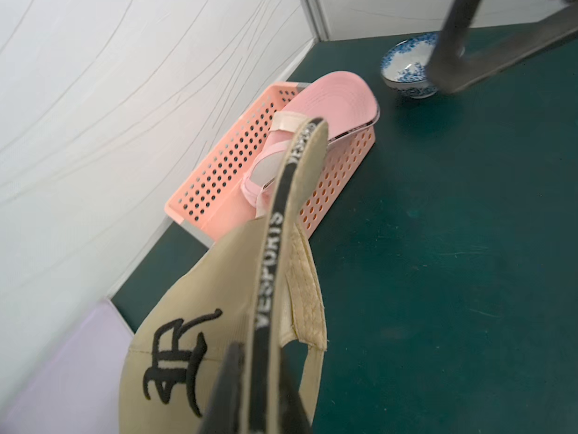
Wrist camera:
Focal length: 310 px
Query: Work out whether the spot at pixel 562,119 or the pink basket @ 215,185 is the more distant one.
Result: The pink basket @ 215,185, by depth.
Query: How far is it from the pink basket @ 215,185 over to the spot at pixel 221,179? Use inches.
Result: 0.6 inches or so.
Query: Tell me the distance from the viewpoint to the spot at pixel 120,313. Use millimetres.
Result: It's 495 millimetres away.
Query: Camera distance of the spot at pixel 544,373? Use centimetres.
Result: The spot at pixel 544,373 sits about 29.2 centimetres away.
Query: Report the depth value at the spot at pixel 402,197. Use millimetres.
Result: The depth is 430 millimetres.
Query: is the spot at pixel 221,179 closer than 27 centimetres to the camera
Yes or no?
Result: no
